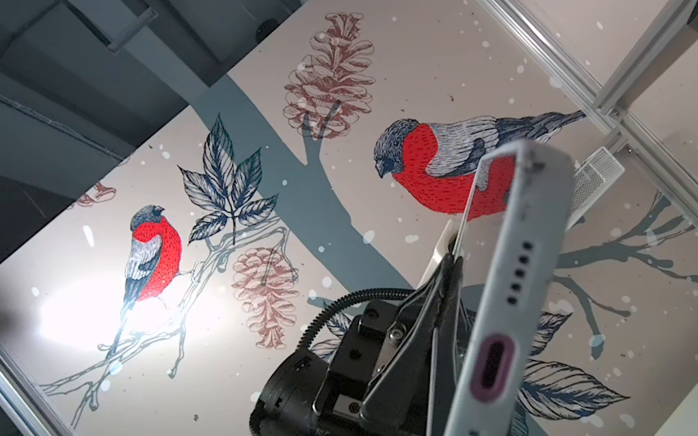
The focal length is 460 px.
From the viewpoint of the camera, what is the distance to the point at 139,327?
0.865 metres

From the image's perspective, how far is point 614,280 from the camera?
73.4 centimetres

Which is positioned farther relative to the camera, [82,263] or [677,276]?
[82,263]

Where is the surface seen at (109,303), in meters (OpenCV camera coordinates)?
(-0.385, 0.137, 0.880)

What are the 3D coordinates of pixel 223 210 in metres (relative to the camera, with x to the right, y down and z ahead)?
(-0.207, -0.010, 0.883)

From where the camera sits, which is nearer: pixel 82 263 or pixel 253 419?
pixel 253 419

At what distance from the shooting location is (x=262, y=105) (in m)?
0.908

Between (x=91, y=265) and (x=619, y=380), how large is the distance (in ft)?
3.018

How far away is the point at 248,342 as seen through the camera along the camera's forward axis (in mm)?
832

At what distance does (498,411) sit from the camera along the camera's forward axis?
74 mm

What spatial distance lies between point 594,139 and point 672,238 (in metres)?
0.220

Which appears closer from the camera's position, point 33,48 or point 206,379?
point 206,379

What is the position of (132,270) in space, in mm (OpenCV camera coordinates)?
(-351, 88, 885)

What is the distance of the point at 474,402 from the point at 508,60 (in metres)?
0.866

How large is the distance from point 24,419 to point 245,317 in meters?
0.343

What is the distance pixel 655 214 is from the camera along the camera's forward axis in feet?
2.423

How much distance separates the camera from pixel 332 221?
847 millimetres

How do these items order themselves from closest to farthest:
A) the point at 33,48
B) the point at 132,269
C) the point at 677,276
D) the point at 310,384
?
the point at 310,384
the point at 677,276
the point at 132,269
the point at 33,48

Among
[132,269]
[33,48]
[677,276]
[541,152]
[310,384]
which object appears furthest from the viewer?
[33,48]

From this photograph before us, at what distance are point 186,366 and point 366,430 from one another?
2.211 feet

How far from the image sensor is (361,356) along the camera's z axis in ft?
0.831

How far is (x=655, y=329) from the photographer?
0.704 m

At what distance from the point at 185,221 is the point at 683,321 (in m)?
0.890
